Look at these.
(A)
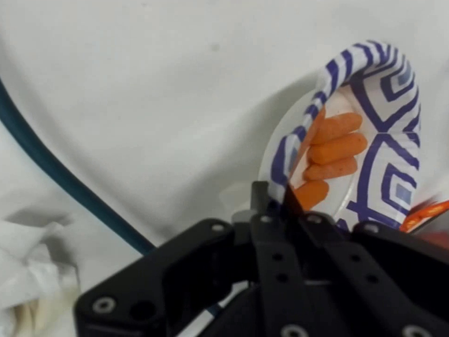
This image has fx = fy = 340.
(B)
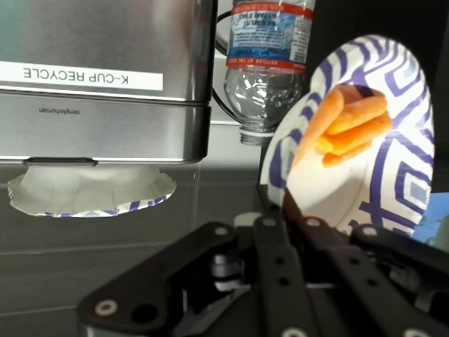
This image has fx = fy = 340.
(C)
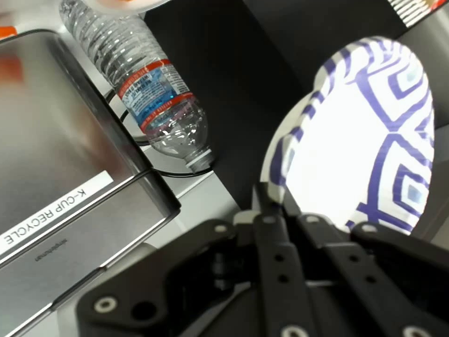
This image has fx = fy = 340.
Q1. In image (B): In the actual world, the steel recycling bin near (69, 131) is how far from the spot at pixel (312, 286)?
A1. 206 mm.

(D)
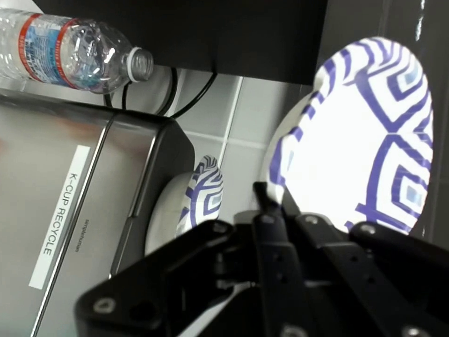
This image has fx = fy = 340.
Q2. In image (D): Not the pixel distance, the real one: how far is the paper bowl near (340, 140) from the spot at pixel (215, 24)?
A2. 227 mm.

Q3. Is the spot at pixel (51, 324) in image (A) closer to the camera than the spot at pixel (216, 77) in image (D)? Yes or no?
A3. Yes.

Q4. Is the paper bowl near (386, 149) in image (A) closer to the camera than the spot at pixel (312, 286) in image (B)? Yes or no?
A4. No.

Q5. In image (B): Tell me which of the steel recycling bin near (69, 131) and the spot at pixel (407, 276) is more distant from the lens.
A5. The steel recycling bin near (69, 131).

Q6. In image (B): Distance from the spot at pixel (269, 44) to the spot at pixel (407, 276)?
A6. 165 mm.

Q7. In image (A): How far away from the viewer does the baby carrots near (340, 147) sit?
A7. 209 mm.

